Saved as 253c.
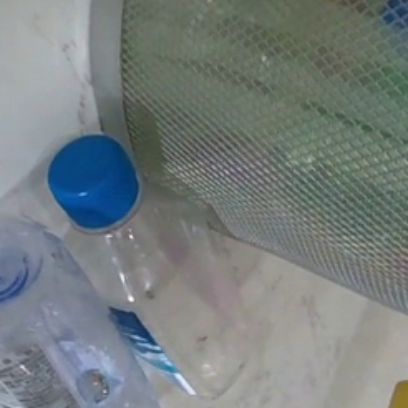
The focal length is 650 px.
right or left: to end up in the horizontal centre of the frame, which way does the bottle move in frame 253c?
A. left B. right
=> B
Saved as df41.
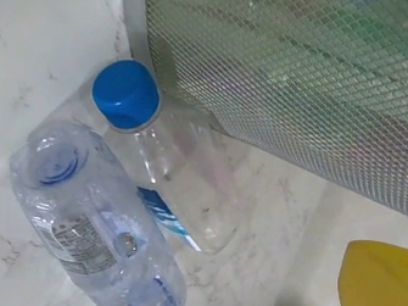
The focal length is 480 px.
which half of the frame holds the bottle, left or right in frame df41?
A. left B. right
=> A
